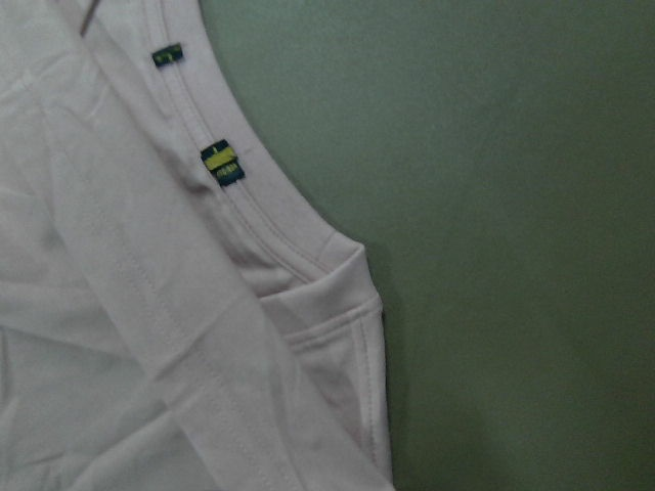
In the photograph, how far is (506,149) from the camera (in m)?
0.18

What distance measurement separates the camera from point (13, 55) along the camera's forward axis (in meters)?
0.19

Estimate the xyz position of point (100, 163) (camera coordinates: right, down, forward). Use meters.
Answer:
(-0.089, -0.032, 0.185)

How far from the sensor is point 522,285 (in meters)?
0.18

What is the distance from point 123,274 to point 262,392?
7.2 cm

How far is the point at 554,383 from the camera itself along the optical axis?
0.567 ft

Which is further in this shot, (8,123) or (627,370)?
(8,123)

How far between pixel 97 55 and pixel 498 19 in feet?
0.53

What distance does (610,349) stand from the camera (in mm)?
172

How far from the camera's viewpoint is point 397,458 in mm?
177

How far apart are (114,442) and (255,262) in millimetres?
90

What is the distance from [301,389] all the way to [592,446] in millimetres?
108

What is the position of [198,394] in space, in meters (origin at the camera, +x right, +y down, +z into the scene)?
(-0.051, 0.059, 0.185)

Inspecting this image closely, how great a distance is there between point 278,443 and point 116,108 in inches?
5.71

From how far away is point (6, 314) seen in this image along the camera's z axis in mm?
194

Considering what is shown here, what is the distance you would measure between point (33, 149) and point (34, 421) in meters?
0.11

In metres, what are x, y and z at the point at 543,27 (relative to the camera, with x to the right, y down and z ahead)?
(0.082, -0.083, 0.180)

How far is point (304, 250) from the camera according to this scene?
18.6 cm

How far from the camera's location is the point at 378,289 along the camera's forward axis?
0.18 m

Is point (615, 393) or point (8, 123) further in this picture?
point (8, 123)
